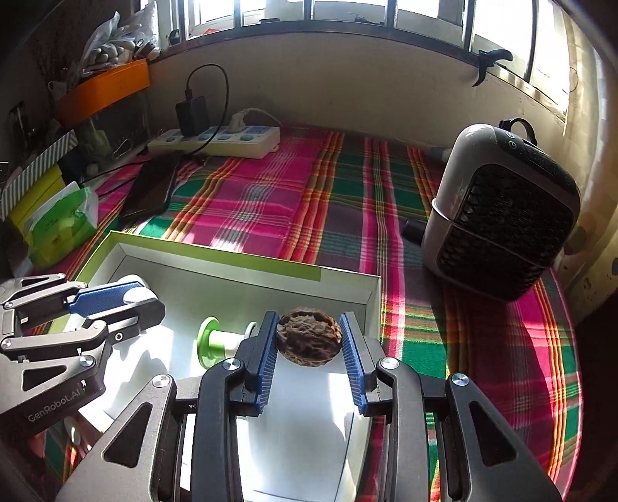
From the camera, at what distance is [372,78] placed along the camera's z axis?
307mm

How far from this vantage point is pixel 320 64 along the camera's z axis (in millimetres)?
308

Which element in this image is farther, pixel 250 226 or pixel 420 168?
pixel 420 168

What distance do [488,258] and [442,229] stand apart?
0.043 meters

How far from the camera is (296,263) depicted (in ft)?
0.487

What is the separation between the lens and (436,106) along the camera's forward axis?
0.305 metres

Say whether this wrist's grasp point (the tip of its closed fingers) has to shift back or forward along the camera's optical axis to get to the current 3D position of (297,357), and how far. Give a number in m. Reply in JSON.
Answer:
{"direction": "back", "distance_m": 0.027}

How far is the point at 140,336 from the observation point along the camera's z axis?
5.66 inches

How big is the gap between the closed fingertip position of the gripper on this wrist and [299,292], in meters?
0.044

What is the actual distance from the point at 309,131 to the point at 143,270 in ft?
1.150

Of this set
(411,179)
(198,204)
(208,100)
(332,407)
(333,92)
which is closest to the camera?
(332,407)

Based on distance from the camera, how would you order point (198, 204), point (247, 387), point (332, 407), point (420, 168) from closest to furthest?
point (247, 387) → point (332, 407) → point (198, 204) → point (420, 168)

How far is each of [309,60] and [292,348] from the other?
43.5cm

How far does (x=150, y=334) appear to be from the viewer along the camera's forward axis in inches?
5.74

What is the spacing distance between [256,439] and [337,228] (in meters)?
0.186

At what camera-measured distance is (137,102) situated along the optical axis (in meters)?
0.352

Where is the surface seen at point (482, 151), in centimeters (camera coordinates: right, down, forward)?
(10.4, -6.4, 10.2)

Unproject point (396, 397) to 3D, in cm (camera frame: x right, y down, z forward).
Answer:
(2.8, 4.3, 6.2)

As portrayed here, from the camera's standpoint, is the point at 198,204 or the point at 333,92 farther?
the point at 333,92

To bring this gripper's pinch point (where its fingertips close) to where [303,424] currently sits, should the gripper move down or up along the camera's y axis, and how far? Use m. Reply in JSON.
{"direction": "down", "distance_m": 0.060}

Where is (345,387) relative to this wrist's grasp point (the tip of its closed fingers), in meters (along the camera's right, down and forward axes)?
(0.022, 0.043, 0.001)

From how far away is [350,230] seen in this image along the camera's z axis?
0.722ft

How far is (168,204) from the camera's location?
0.804 ft

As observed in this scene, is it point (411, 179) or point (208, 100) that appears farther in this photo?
point (208, 100)

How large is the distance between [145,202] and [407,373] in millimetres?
309

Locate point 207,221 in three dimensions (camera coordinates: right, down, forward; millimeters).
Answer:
(-101, -39, 226)

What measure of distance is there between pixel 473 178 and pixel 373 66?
32.2 centimetres
